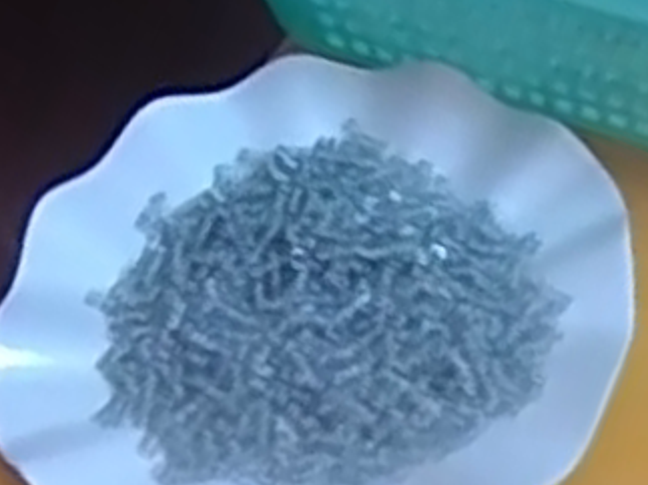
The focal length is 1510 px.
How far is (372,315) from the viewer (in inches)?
17.45

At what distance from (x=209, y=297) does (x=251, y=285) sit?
1.3cm

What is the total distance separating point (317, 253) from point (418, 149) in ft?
0.179

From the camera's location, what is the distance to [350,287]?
17.77 inches

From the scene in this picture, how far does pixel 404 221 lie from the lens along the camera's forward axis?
18.20 inches

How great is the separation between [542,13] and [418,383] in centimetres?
11.2

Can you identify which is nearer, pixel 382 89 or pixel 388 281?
pixel 388 281

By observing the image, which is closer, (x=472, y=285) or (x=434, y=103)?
(x=472, y=285)

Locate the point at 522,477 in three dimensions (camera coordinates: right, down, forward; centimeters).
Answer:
(5.3, 6.3, 40.5)

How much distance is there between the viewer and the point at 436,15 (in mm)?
464

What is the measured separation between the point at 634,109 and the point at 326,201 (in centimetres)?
10.1

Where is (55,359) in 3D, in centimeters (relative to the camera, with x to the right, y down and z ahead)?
(-7.9, 3.5, 45.7)

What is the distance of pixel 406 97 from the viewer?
1.642ft

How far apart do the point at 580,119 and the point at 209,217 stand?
4.78 inches

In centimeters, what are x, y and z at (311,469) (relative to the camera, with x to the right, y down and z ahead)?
(-0.3, 6.4, 42.9)

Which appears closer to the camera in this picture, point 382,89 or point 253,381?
point 253,381

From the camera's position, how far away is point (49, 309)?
1.529 ft

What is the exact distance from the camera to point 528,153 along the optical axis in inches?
18.69

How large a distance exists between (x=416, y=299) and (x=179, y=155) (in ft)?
0.332

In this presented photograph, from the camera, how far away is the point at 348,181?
47.8 centimetres

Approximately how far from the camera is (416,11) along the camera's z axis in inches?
18.47
